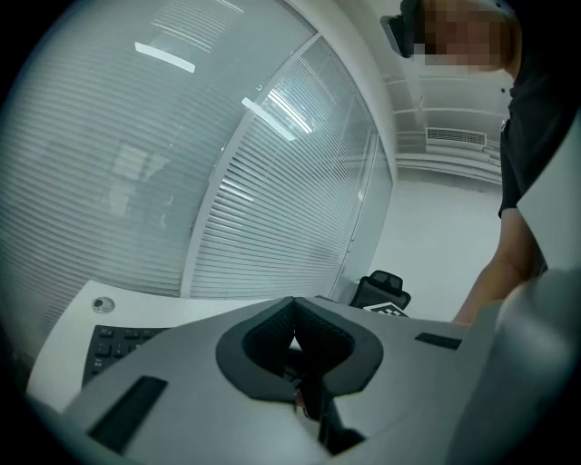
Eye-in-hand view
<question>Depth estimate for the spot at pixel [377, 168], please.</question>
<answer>Roughly 46.6 inches.</answer>
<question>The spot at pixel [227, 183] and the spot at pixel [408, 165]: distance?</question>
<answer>Close to 95.4 inches.</answer>
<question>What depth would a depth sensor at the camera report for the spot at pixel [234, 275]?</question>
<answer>It's 19.9 inches away.</answer>
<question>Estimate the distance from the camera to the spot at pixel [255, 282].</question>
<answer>Looks like 22.9 inches.</answer>
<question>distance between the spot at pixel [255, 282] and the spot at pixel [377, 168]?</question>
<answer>Estimated: 58.1 inches.</answer>
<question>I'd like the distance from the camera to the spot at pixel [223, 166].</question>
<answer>The spot at pixel [223, 166] sits about 14.3 inches away.</answer>
